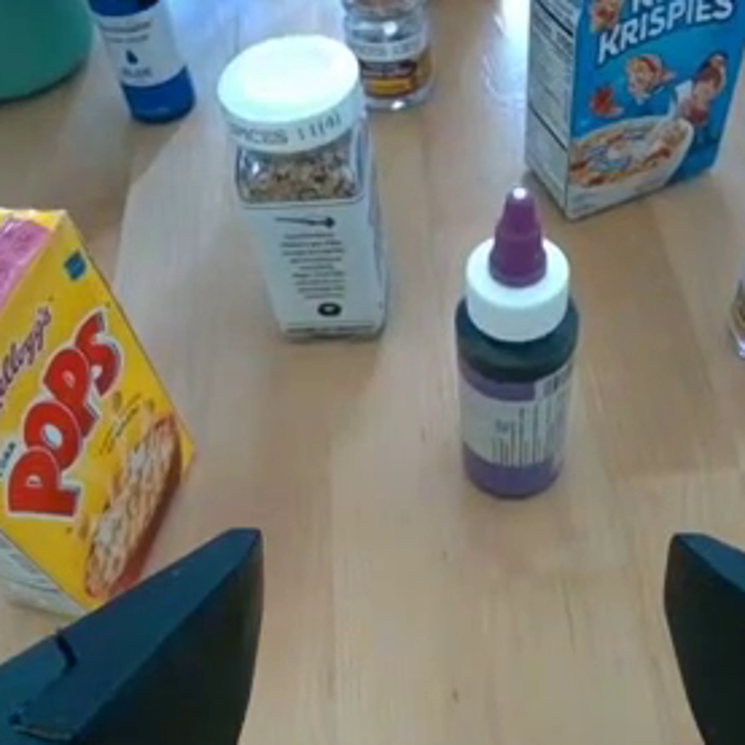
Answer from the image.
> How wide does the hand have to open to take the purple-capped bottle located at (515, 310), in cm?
3.2 centimetres wide.
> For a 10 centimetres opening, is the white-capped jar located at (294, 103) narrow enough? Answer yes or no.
yes
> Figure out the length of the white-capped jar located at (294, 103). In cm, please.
Around 10.9 centimetres, longest side.
